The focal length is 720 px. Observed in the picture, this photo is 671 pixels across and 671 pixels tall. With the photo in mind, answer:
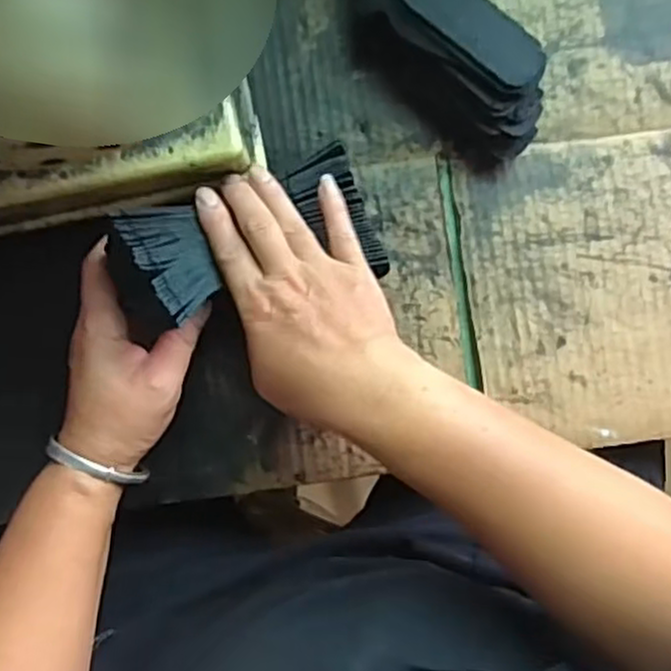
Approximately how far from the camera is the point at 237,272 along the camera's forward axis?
0.398m

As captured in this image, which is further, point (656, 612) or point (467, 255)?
point (467, 255)

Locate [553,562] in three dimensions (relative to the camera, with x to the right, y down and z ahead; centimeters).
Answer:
(10.1, 10.5, 33.5)

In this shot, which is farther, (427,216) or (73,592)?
(427,216)

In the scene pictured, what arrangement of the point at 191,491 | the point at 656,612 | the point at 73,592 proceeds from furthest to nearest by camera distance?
1. the point at 191,491
2. the point at 73,592
3. the point at 656,612

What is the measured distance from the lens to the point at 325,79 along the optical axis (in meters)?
0.463

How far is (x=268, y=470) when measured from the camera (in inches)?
18.14

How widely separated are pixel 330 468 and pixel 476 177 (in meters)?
0.209

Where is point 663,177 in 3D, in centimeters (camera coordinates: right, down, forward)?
(21.1, -10.1, 47.0)

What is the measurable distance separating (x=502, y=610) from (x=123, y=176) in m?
0.318

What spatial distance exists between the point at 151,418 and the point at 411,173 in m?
0.223

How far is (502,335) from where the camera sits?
0.461m

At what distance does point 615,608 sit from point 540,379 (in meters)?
0.165

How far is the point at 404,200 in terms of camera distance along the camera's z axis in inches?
18.23

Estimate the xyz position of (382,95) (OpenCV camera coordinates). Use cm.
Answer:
(3.0, -15.3, 46.5)

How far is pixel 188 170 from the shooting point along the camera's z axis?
40.7cm

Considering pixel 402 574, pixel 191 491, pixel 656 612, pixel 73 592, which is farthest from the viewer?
pixel 191 491

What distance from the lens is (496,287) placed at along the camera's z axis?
46.2 cm

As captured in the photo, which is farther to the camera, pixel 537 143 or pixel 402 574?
pixel 537 143

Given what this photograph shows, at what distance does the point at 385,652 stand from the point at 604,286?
263 millimetres

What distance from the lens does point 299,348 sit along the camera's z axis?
0.371m

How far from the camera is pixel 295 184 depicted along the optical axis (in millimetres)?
424

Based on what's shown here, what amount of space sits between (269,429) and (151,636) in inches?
5.67
